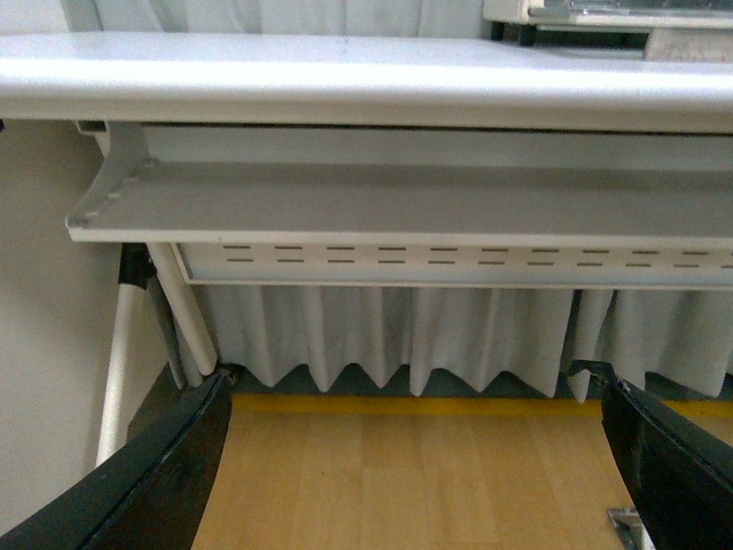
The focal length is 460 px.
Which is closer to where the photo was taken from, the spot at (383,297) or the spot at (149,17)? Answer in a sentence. Looking at the spot at (383,297) and the spot at (149,17), what sits nearer the lens is the spot at (149,17).
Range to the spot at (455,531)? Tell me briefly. The depth of the spot at (455,531) is 733 millimeters.
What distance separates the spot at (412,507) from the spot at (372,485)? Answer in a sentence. Between the spot at (412,507) and the spot at (372,485), the distance is 79 millimeters.
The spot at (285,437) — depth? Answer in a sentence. The estimated depth of the spot at (285,437) from the camera is 882 millimeters.
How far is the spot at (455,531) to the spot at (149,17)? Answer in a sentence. Going straight from the spot at (455,531) to the spot at (149,17) covers 938 millimeters.
